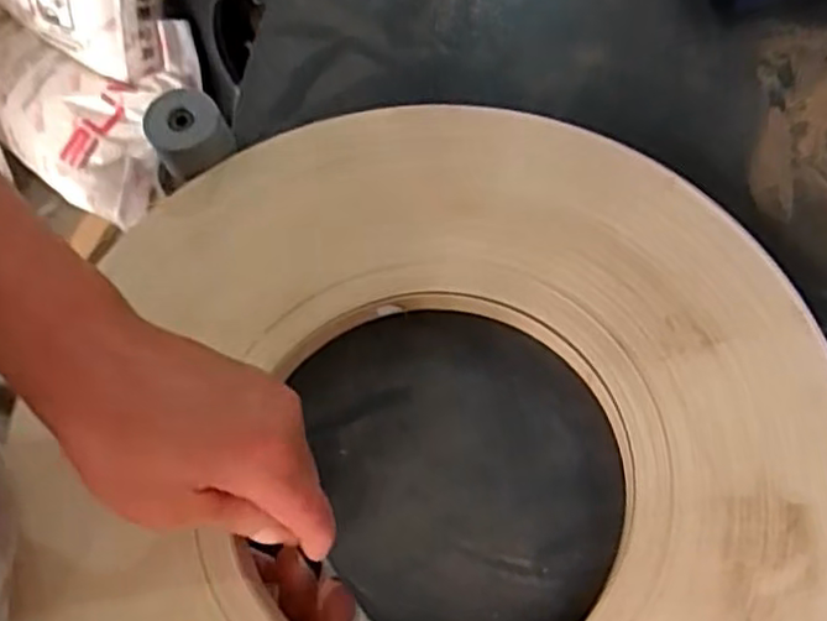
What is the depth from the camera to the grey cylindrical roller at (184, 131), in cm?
41.8
